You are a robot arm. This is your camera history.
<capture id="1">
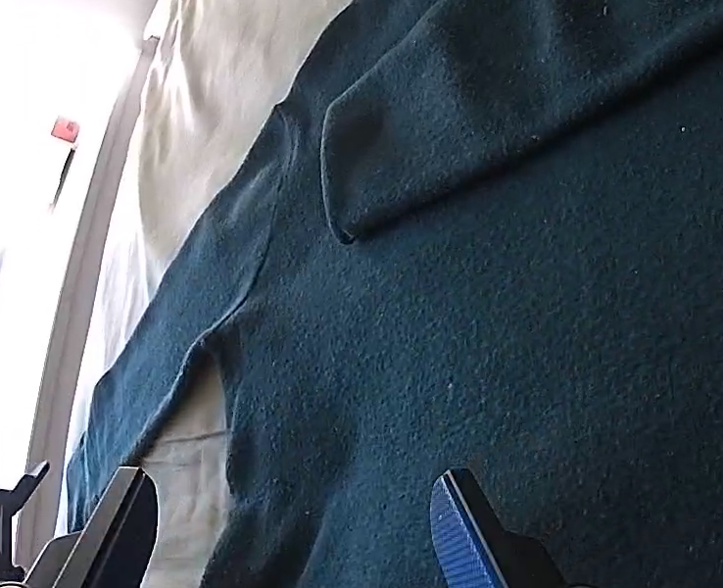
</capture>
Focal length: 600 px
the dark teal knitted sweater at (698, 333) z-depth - 0.125 m
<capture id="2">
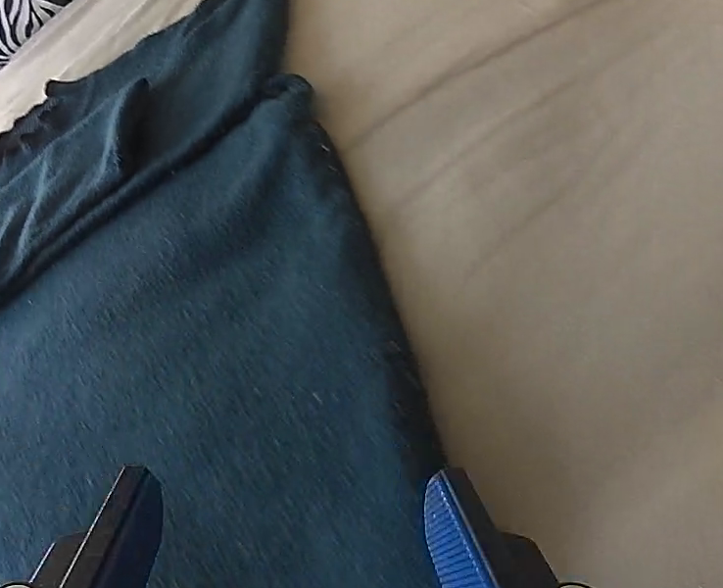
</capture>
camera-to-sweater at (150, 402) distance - 0.199 m
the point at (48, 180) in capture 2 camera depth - 0.319 m
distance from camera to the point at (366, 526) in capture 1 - 0.195 m
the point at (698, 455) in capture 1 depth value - 0.115 m
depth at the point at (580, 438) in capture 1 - 0.142 m
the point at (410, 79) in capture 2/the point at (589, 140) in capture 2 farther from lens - the point at (410, 79) in capture 2
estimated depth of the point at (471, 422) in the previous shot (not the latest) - 0.173 m
